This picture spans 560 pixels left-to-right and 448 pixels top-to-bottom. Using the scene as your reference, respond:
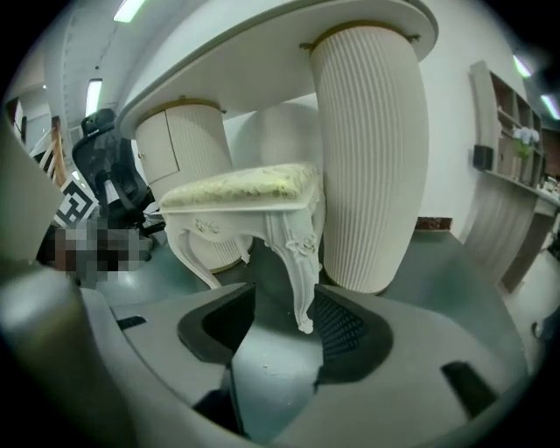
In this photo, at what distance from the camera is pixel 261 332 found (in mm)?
351

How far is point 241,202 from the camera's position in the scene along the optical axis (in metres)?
0.167

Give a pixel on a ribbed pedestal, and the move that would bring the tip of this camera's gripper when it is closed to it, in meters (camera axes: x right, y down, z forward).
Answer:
(367,158), offset (0.181, -0.179, 0.115)

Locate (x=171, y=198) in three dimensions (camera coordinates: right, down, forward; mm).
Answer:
(-228, -49, 229)

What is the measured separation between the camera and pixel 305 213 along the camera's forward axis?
0.168m

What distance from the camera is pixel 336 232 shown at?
1.141ft

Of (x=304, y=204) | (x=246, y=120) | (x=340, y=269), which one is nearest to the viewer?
(x=304, y=204)

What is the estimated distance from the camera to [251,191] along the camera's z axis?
158 mm

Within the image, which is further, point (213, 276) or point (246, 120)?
point (246, 120)

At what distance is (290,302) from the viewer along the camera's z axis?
42.3cm

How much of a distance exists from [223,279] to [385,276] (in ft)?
2.071

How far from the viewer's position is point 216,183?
6.94 inches

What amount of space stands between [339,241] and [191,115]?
2.042 feet

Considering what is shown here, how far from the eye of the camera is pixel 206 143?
393 millimetres

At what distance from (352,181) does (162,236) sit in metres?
1.496

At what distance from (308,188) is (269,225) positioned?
0.078 metres

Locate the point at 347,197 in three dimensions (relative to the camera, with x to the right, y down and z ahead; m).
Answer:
(0.153, -0.056, 0.281)

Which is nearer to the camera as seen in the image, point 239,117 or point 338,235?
point 338,235
